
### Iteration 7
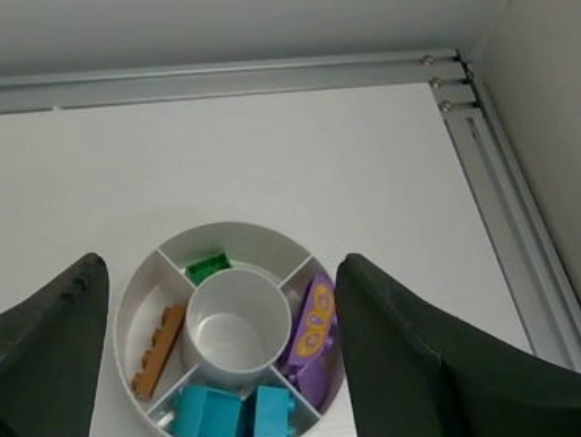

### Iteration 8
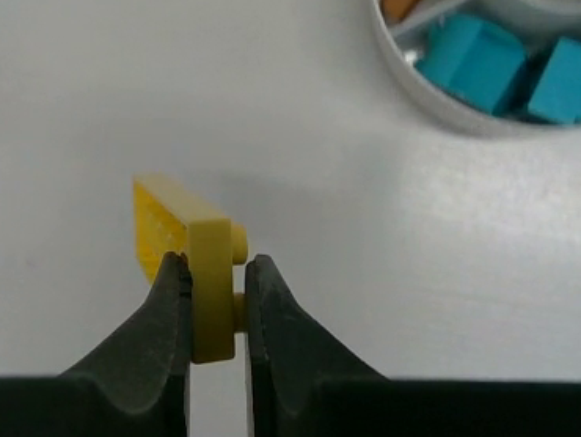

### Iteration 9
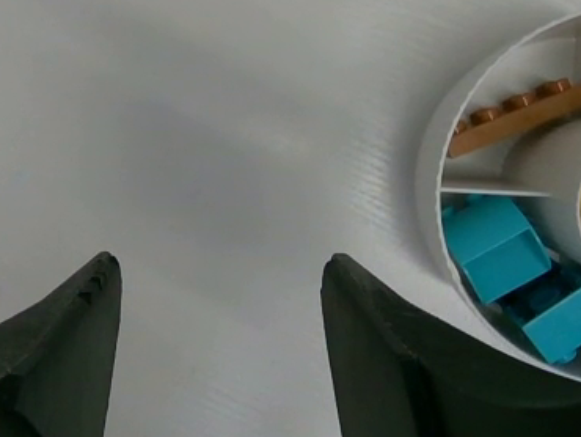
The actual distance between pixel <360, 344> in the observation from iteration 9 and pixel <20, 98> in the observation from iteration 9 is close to 30 cm.
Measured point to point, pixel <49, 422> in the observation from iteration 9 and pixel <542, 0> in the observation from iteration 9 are 32 cm apart.
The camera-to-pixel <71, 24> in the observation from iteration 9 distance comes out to 33 cm.
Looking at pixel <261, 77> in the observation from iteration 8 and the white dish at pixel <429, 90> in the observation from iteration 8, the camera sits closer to the white dish at pixel <429, 90> in the observation from iteration 8.
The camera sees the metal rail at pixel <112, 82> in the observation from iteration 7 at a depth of 57 cm.
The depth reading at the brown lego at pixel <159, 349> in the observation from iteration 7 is 40 cm.
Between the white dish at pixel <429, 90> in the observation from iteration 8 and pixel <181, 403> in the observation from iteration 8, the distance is 22 cm.
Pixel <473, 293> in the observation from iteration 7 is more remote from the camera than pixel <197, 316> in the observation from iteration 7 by 15 cm.
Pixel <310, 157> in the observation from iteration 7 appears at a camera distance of 56 cm.
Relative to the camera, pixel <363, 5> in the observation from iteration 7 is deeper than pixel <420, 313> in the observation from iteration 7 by 49 cm.
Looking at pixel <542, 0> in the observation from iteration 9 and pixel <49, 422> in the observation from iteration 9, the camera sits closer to pixel <49, 422> in the observation from iteration 9.
